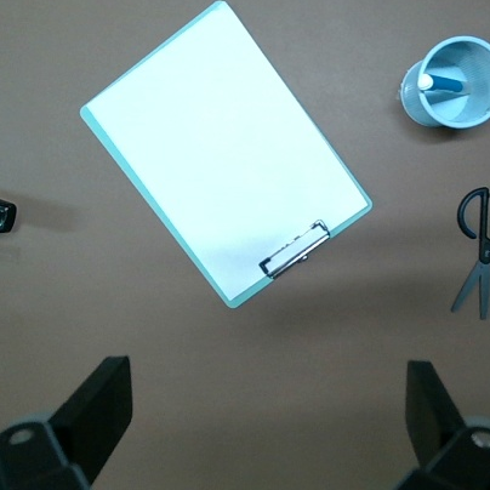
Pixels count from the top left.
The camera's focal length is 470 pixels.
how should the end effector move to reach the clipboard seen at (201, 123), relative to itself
10.8 centimetres to the left; 10.6 centimetres up; 41.9 centimetres forward
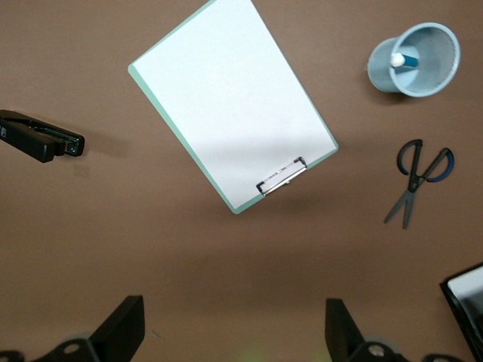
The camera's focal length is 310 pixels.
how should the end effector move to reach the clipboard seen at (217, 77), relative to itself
5.1 centimetres to the left; 20.7 centimetres up; 36.6 centimetres forward
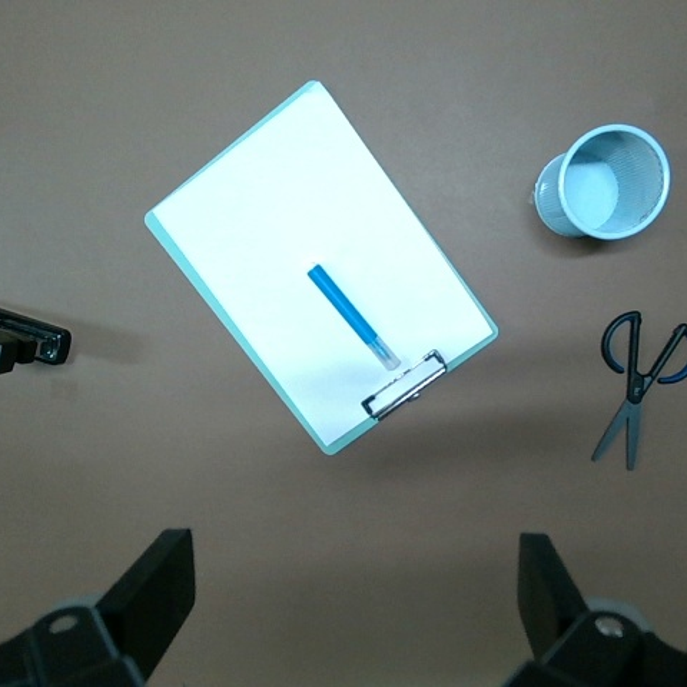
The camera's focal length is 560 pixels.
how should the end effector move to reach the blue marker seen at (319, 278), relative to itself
6.3 centimetres to the left; 8.1 centimetres up; 39.4 centimetres forward
